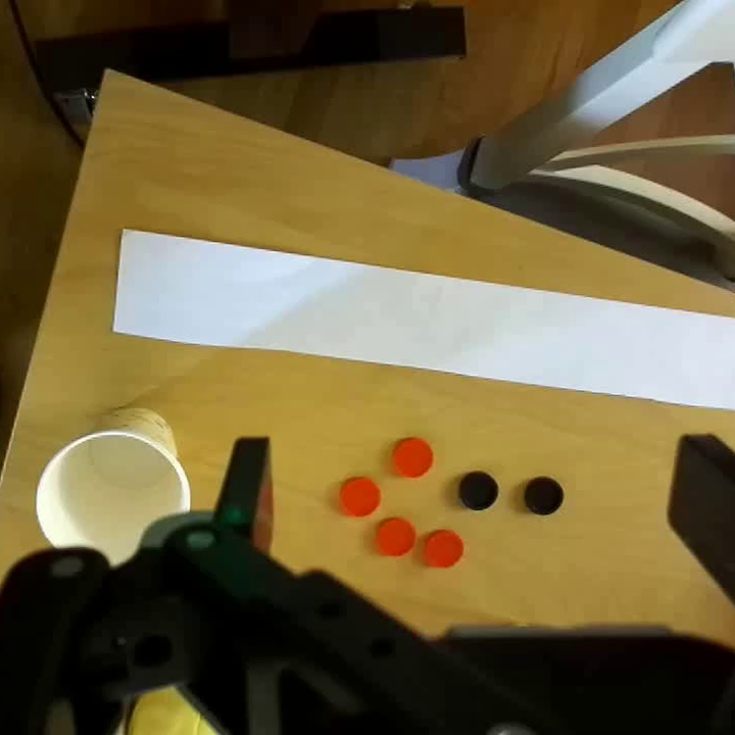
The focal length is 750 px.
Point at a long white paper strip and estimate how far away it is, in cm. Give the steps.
Pixel: (494, 328)
Endpoints: (491, 378), (504, 285)
Size in the image = √((504 − 491)² + (378 − 285)²) = 94 px
Actual size ≈ 7.3 cm
Distance from the camera = focal length × actual size ÷ size in the image = 750 × 7.3 ÷ 94 = 58.2 cm
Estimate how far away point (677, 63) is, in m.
0.526
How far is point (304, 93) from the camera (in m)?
1.292
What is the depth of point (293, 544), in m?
0.591
